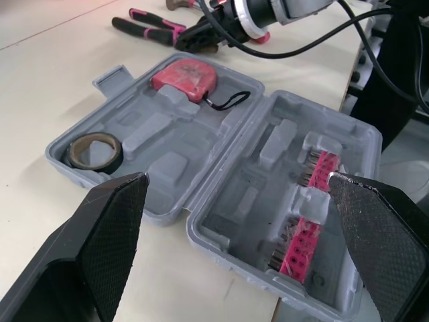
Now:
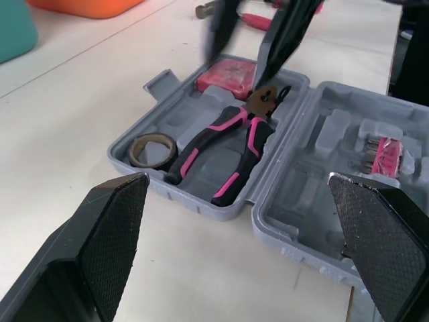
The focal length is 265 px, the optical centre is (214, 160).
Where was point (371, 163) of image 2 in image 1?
[309, 175]
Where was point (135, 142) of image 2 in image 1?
[78, 141]
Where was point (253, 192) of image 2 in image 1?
[191, 200]
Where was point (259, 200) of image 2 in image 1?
[196, 209]
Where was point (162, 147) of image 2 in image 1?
[107, 147]
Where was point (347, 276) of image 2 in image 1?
[269, 287]
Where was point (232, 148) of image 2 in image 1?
[179, 153]
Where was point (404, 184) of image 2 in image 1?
hidden
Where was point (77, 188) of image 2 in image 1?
[10, 187]
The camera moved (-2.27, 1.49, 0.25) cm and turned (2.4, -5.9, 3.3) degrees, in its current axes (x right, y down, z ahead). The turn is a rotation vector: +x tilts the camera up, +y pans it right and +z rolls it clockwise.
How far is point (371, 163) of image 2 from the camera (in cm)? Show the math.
Match in image 1: (309, 175)
Lens distortion: small
Without the rotation = (309, 175) rotated by (-2.4, 5.9, -3.3) degrees = (342, 181)
Disparity in x = 342 − 371 = -29 px
Pixels from centre = 342 − 214 = 128 px
Depth = (focal length × move right − pixels from centre × move ahead) / disparity = (265 × (-2.27) − 128 × 0.25) / (-29) = (-601.55 − 32) / (-29) = -633.55 / (-29) = 21.8 cm
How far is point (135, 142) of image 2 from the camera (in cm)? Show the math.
Match in image 1: (78, 141)
Lens distortion: small
Without the rotation = (78, 141) rotated by (-2.4, 5.9, -3.3) degrees = (111, 159)
Disparity in x = 111 − 135 = -24 px
Pixels from centre = 111 − 214 = -103 px
Depth = (focal length × move right − pixels from centre × move ahead) / disparity = (265 × (-2.27) − (-103) × 0.25) / (-24) = (-601.55 − (-25.75)) / (-24) = -575.8 / (-24) = 24.0 cm
